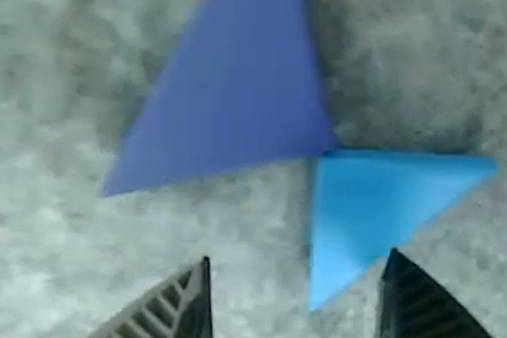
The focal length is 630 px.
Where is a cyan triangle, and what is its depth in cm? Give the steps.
Position in the image: (376, 200)
Endpoints: (337, 150), (407, 241)
Apparent size = √((407 − 337)² + (241 − 150)²) = 115 px
Actual size ≈ 2.4 cm
Depth = focal length × actual size / apparent size = 630 × 2.4 / 115 = 13.1 cm
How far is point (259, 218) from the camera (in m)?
0.142
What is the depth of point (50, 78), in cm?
13.4
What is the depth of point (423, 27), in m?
0.124
